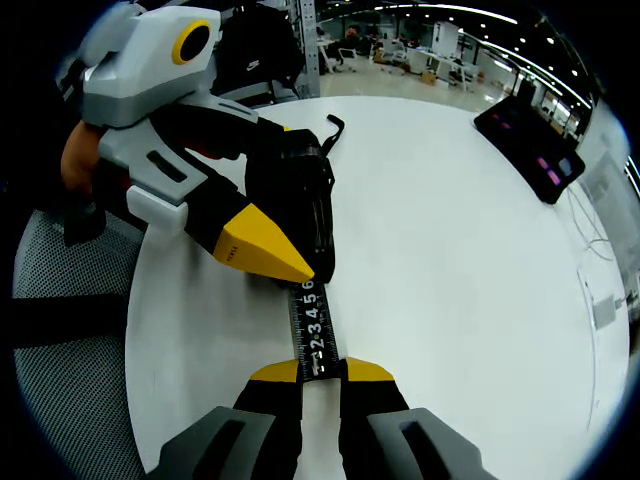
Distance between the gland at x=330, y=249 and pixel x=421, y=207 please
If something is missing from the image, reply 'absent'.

absent

Point to the numbered blade. If something is missing from the image, reply 'absent'.

x=311, y=324

